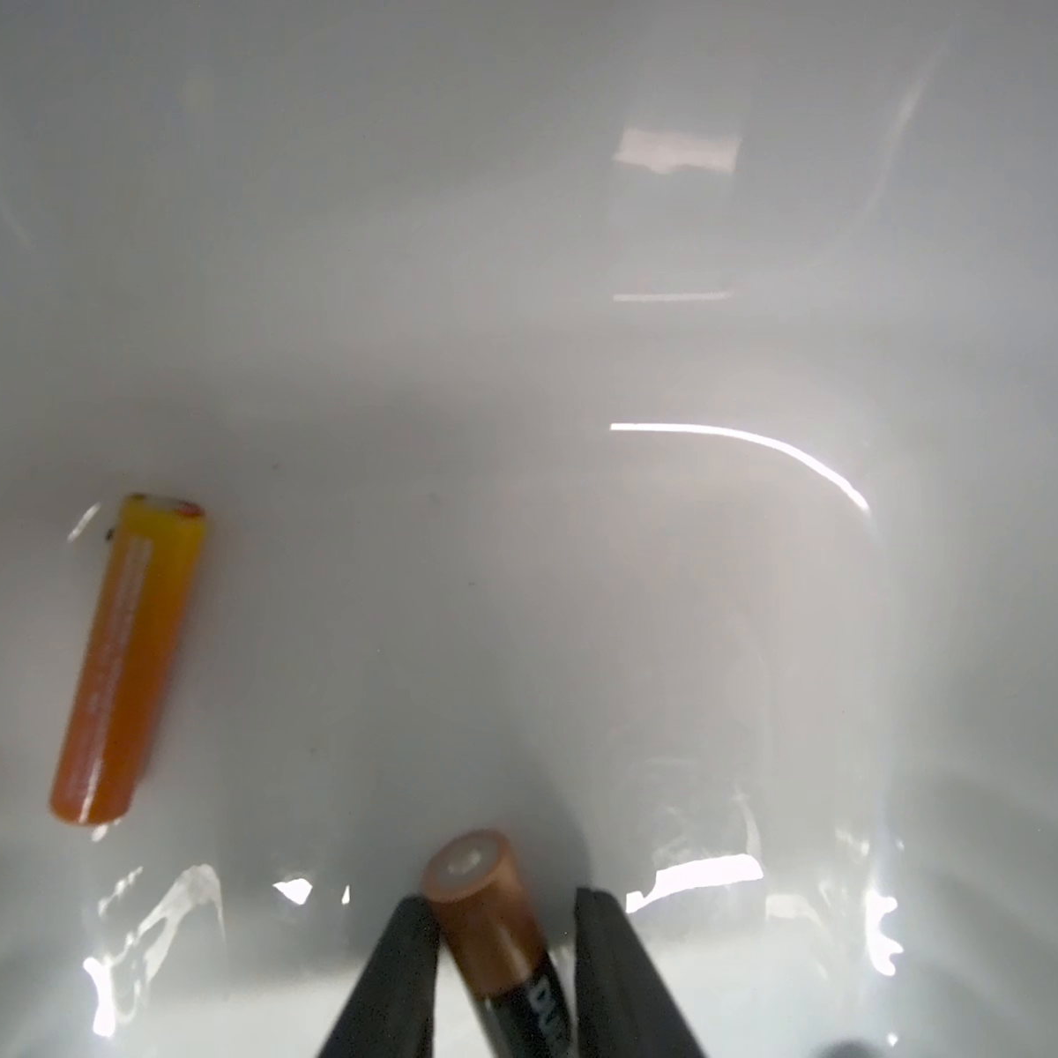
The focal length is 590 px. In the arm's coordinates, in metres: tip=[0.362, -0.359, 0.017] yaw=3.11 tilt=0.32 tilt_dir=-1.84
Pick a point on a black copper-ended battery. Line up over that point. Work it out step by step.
Black copper-ended battery: pixel (474, 887)
Where the gripper would land: (508, 898)
Offset right in the picture ≈ -0.005 m
Offset up in the picture ≈ 0.010 m
Picture right, in the arm's axes = (cos(yaw), sin(yaw)) = (cos(3.11), sin(3.11)) = (-1.000, 0.032)
Picture up, in the arm's axes = (-sin(yaw), cos(yaw)) = (-0.032, -1.000)
Move = offset right * picture right + offset up * picture up = -0.005 * (-1.000, 0.032) + 0.010 * (-0.032, -1.000) = (0.005, -0.010) m
Goal = tip + move = (0.362, -0.359) + (0.005, -0.010) = (0.367, -0.369) m
Distance to move = sqrt(0.005^2 + (-0.010)^2) = 0.011 m
Lined up already (within 0.02 m)? 0.011 < 0.02, so yes
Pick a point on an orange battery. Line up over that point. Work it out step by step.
Orange battery: pixel (157, 534)
Where the gripper would land: (508, 898)
Offset right in the picture ≈ -0.046 m
Offset up in the picture ≈ 0.057 m
Picture right, in the arm's axes = (cos(yaw), sin(yaw)) = (cos(3.11), sin(3.11)) = (-1.000, 0.032)
Picture up, in the arm's axes = (-sin(yaw), cos(yaw)) = (-0.032, -1.000)
Move = offset right * picture right + offset up * picture up = -0.046 * (-1.000, 0.032) + 0.057 * (-0.032, -1.000) = (0.044, -0.058) m
Goal = tip + move = (0.362, -0.359) + (0.044, -0.058) = (0.406, -0.417) m
Distance to move = sqrt(0.044^2 + (-0.058)^2) = 0.073 m
Lined up already (within 0.02 m)? 0.073 >= 0.02, so no
